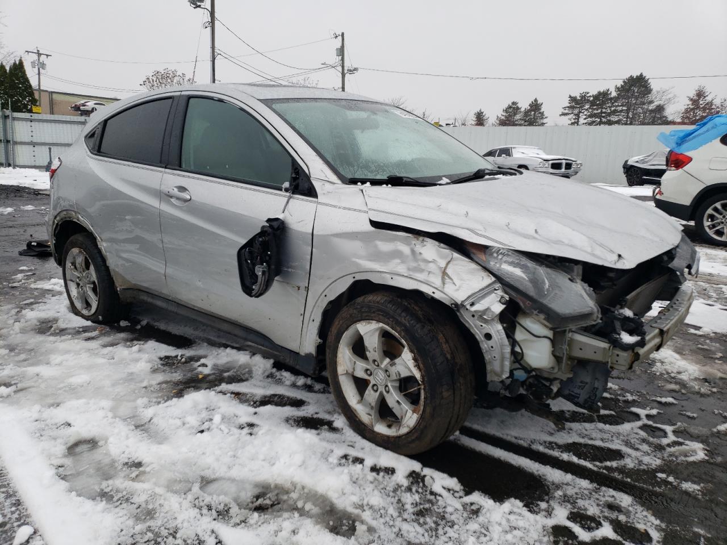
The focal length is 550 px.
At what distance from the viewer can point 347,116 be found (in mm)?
3361

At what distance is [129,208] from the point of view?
3.69 m

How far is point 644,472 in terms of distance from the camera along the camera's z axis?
2.54 meters

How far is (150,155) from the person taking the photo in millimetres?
3670

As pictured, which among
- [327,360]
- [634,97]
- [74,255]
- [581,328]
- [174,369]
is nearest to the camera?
[581,328]

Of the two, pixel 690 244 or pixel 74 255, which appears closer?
pixel 690 244

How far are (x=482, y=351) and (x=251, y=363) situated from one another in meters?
1.88

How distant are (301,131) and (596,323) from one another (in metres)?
1.78

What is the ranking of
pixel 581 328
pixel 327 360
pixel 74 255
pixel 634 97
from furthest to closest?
1. pixel 634 97
2. pixel 74 255
3. pixel 327 360
4. pixel 581 328

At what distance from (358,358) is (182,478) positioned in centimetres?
95

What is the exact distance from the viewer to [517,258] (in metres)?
2.29

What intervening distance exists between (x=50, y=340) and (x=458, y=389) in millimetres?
3167

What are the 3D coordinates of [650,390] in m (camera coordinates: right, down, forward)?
(1.78, 0.74, 3.40)

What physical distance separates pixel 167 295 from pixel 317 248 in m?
1.44

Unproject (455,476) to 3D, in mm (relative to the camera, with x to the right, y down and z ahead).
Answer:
(417, 926, 2482)

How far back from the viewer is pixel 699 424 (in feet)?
9.82

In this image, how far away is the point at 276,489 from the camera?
235 cm

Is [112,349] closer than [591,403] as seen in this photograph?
No

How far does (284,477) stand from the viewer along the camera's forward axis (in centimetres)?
242

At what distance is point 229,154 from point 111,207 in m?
1.19

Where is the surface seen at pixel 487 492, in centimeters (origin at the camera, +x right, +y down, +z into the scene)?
(54, 96, 237)

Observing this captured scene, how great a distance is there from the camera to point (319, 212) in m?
2.70

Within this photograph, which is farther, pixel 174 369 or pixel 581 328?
pixel 174 369
